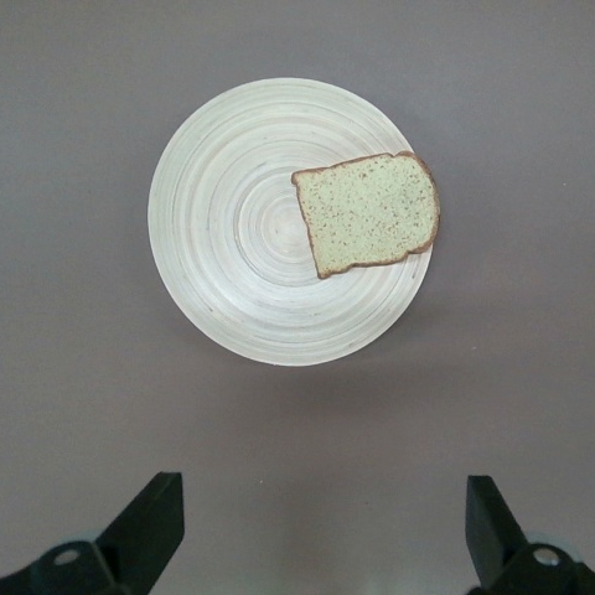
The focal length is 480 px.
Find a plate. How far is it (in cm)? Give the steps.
Location: (227, 229)
Edges: (258, 80), (313, 363)
Size in pixels = sqrt((313 - 258)**2 + (363 - 80)**2) = 288 px
True size ~ 30.3 cm
Depth = focal length * true size / size in pixels = 480 * 30.3 / 288 = 50.5 cm
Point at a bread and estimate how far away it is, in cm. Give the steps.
Location: (368, 207)
Edges: (308, 225), (437, 196)
Size in pixels = sqrt((437 - 308)**2 + (225 - 196)**2) = 132 px
True size ~ 13.8 cm
Depth = focal length * true size / size in pixels = 480 * 13.8 / 132 = 50.2 cm
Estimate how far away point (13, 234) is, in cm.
54.0
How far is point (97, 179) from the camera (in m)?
0.53
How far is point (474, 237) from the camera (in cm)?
54.0
